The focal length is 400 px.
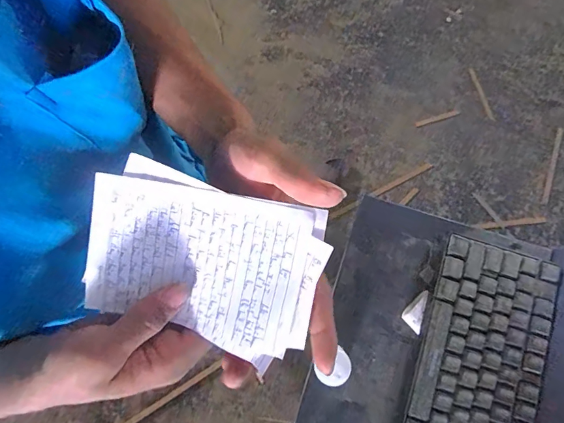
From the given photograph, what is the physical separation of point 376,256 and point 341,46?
134.5cm

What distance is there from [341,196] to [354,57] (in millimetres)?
1526

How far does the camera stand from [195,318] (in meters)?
0.262

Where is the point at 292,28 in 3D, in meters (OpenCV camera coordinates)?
(0.043, -0.730, 1.586)

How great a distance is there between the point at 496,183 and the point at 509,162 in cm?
10.1

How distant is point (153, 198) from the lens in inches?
9.96

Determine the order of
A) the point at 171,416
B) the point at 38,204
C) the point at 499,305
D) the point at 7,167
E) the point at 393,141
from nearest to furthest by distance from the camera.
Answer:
1. the point at 7,167
2. the point at 38,204
3. the point at 499,305
4. the point at 171,416
5. the point at 393,141

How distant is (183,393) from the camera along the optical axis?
4.290ft

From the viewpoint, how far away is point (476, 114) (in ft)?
4.946

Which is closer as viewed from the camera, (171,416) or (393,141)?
(171,416)

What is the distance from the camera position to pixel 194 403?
51.19 inches

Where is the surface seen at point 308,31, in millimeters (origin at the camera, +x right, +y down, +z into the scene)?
(106, -722, 1591)

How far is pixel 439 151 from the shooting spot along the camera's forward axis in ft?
4.892

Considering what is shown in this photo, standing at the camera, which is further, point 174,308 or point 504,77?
point 504,77

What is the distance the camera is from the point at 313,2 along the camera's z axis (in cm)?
162.5

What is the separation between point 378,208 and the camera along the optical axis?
1.557ft

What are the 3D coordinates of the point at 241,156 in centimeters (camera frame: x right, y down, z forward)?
(-2.5, -3.4, 24.8)

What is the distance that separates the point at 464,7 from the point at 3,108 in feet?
5.829

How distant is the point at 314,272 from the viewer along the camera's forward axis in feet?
0.795

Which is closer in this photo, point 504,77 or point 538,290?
point 538,290

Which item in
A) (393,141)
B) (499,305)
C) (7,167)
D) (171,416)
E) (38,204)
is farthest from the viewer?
(393,141)

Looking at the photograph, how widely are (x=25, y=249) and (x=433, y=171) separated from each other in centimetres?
144.2

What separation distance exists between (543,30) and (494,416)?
173.1 centimetres
